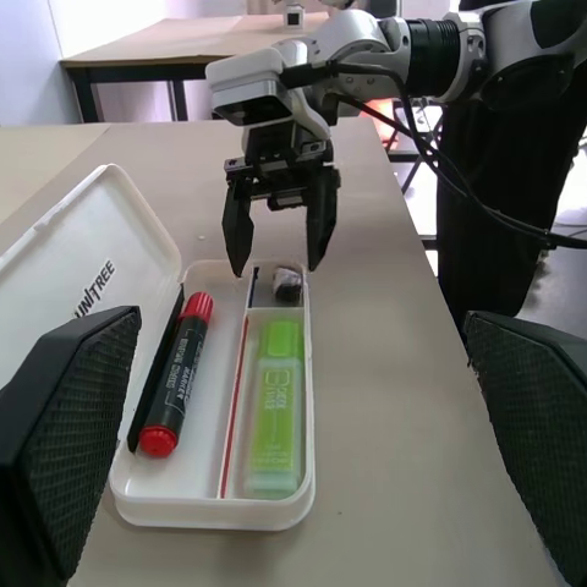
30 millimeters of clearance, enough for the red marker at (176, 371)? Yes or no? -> yes
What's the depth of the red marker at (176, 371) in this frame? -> around 261 millimeters
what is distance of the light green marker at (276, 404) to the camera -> around 246 millimeters
